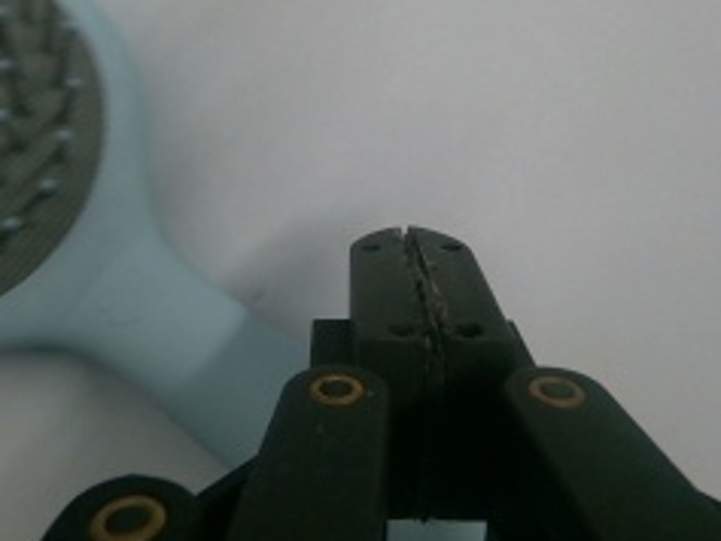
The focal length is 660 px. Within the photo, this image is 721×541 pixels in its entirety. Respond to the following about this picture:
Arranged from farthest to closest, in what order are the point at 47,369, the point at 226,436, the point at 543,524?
the point at 47,369 > the point at 226,436 > the point at 543,524

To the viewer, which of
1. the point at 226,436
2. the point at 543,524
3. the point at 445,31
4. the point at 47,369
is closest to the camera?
the point at 543,524

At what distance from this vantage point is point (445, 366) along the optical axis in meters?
0.077

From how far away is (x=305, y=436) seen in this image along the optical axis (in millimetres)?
64

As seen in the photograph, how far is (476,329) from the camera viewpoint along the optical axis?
0.080 metres

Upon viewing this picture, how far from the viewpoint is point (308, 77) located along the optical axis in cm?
15.4

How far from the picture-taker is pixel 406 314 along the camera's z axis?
8.2 cm

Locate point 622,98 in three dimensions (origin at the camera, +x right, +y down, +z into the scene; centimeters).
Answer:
(6.7, -4.4, 16.9)

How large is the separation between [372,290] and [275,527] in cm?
4.0

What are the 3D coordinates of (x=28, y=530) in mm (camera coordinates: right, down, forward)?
(-66, 52, 132)

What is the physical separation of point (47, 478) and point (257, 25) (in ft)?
0.356

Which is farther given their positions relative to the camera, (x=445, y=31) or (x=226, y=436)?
(x=445, y=31)

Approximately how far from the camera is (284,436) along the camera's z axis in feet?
0.211

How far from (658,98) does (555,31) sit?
3.2 cm

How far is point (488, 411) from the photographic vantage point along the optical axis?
3.05 inches

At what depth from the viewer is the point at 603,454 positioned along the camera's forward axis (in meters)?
0.062

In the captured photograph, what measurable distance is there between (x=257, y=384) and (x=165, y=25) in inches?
3.48

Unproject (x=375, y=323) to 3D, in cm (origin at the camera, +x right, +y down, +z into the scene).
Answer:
(0.2, 0.6, 8.0)

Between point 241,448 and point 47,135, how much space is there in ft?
0.220

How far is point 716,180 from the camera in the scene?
17.2cm

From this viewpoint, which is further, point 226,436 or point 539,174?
point 539,174

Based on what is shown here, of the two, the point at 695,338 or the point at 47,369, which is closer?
the point at 47,369

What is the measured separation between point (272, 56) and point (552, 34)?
0.234ft
